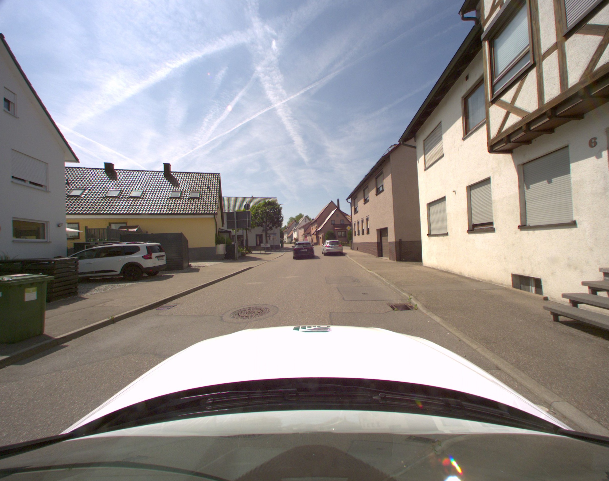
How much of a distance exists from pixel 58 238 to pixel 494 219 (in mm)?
19027

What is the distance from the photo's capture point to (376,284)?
755 centimetres

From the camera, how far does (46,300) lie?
4.08m

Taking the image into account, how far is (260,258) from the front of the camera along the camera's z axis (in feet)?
68.2

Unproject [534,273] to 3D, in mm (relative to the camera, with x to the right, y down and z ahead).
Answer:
(4816, 730, 4866)

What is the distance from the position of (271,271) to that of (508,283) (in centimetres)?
917

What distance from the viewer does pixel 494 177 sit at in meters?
5.91

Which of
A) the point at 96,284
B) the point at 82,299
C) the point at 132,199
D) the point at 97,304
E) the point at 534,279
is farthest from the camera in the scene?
the point at 132,199

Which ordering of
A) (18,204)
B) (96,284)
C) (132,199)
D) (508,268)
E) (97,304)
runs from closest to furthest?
1. (508,268)
2. (97,304)
3. (96,284)
4. (18,204)
5. (132,199)

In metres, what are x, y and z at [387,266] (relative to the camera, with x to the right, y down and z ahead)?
(3.86, 1.34, 11.23)

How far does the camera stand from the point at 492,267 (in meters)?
6.15

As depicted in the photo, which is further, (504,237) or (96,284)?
(96,284)

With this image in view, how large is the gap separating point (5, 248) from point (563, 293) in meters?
17.5

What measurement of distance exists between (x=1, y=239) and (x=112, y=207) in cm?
883

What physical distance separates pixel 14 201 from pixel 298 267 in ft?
42.0

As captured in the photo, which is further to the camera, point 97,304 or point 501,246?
point 97,304

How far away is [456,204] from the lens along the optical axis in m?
7.78

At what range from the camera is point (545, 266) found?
462 cm

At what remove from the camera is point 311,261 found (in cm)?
1572

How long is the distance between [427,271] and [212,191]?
62.3 feet

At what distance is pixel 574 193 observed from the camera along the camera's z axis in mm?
3997

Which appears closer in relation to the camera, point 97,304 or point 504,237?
point 504,237

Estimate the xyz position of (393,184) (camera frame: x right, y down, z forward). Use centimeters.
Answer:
(524, -333, 1408)
